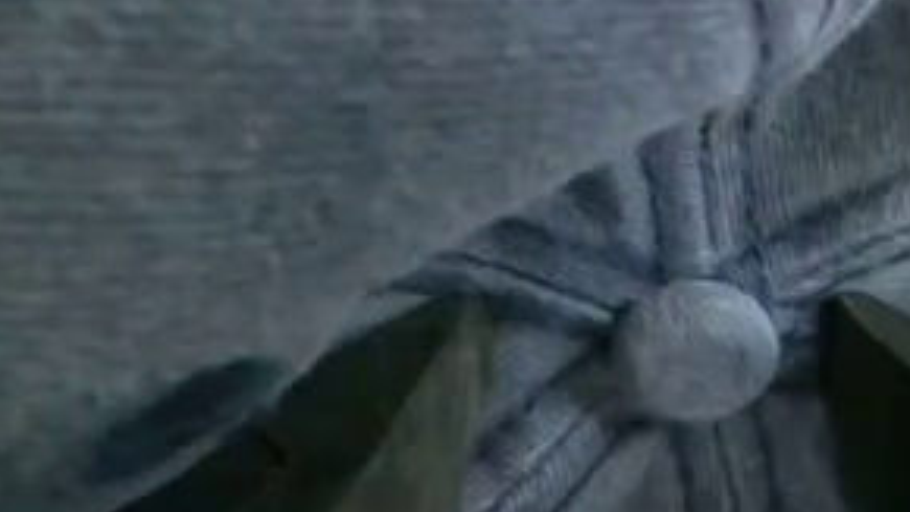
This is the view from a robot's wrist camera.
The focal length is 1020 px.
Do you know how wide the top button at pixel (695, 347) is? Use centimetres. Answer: Approximately 1.7 centimetres
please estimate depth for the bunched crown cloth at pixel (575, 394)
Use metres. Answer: Approximately 0.103 metres
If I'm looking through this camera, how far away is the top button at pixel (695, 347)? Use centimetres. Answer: Approximately 10.0 centimetres
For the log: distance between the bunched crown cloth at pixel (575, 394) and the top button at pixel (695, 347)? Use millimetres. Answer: Approximately 13 millimetres
